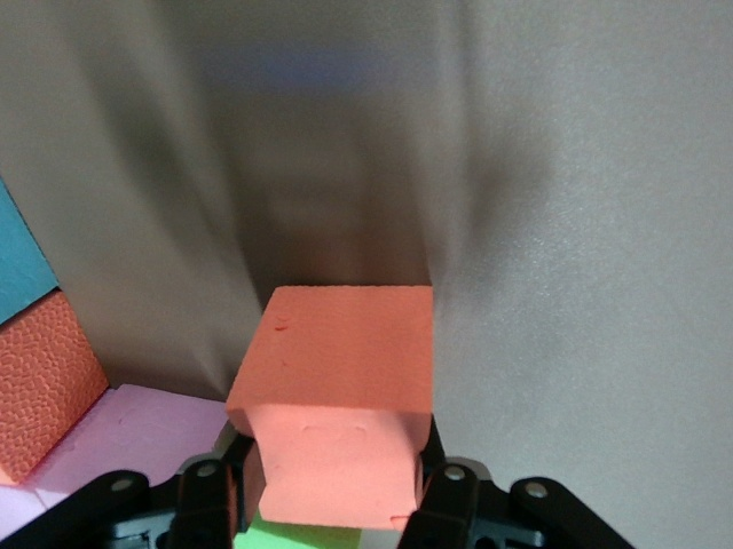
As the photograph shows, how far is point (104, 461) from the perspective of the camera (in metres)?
0.19

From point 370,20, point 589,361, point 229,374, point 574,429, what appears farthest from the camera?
point 229,374

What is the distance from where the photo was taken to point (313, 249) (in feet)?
0.54

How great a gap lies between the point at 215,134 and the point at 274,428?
0.315 ft

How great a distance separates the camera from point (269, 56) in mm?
131

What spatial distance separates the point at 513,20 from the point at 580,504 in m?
0.12

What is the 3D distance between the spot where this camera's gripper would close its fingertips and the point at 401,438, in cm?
4.9

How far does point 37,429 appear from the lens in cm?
19.3

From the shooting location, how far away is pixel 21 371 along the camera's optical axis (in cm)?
18.4

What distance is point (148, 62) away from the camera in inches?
5.43

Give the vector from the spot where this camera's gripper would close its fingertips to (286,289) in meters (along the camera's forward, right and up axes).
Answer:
(0.006, -0.021, 0.058)

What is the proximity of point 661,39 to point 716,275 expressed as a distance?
77 mm

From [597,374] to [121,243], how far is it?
0.645 feet

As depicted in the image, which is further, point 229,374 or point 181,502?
point 229,374

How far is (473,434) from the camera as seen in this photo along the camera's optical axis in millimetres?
203

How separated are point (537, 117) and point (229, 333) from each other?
0.15 meters

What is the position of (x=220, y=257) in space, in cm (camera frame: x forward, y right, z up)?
(17.4, -5.9, 0.8)

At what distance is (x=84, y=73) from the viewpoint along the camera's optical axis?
5.65 inches

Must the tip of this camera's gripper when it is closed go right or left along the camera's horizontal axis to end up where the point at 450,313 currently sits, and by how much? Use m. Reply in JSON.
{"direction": "right", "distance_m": 0.041}

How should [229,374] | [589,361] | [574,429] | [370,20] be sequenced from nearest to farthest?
[370,20], [589,361], [574,429], [229,374]

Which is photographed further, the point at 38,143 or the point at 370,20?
the point at 38,143

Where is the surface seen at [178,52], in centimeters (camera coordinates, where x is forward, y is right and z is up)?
(13.5, -5.9, 7.0)

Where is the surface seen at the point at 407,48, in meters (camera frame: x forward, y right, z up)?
(0.123, 0.010, 0.065)

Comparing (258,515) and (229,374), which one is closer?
(258,515)

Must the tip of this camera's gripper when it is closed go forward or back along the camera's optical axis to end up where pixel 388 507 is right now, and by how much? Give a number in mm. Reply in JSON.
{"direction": "back", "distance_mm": 22}

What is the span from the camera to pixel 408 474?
13.1cm

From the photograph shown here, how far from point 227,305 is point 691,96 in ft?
0.56
